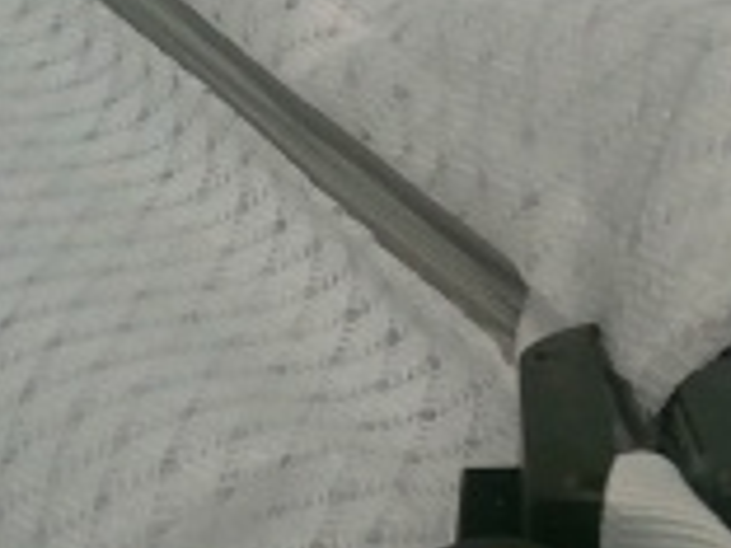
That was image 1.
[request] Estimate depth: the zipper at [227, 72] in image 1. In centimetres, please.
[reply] 19.1 centimeters
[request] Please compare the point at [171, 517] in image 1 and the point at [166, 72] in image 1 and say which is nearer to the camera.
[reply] the point at [171, 517] in image 1
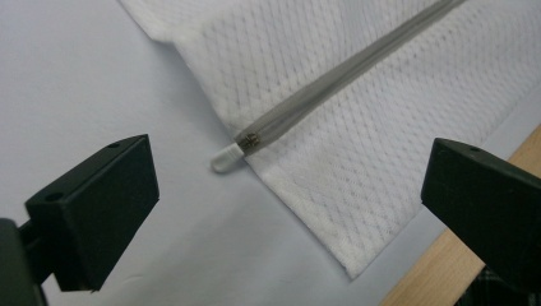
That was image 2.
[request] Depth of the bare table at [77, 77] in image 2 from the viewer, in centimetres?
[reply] 16.4 centimeters
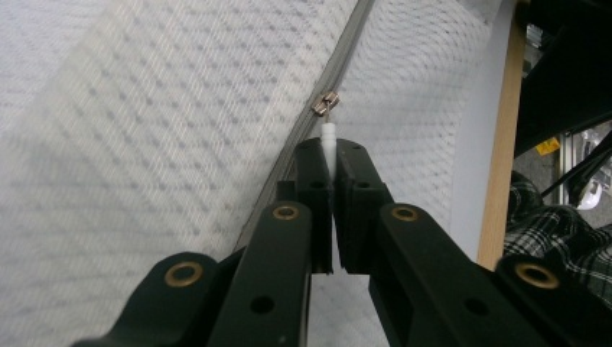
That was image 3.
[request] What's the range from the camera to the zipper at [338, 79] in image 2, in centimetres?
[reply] 18.1 centimeters
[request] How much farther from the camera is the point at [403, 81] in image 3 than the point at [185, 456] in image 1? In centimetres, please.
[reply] 2.6 centimeters
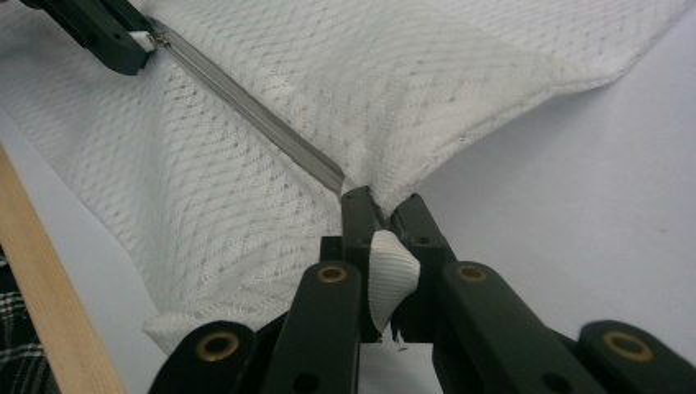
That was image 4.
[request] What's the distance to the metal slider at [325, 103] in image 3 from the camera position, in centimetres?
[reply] 14.2 centimeters
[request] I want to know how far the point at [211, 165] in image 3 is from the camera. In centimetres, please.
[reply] 12.8 centimeters
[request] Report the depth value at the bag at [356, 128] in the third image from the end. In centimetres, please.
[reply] 16.7 centimeters
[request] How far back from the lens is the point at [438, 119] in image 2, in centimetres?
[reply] 17.7 centimeters
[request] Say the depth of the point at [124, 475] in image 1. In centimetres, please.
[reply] 13.9 centimeters
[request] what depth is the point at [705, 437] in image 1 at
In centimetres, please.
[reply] 8.3 centimeters
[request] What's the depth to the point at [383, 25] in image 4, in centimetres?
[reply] 18.6 centimeters
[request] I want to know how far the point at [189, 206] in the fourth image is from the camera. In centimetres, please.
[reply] 15.9 centimeters
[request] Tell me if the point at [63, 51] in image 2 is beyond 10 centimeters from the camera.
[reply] yes
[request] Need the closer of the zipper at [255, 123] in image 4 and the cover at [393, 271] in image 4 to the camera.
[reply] the cover
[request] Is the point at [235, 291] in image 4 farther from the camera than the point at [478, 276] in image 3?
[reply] yes
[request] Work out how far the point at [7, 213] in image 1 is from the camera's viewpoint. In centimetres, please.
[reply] 18.5 centimeters
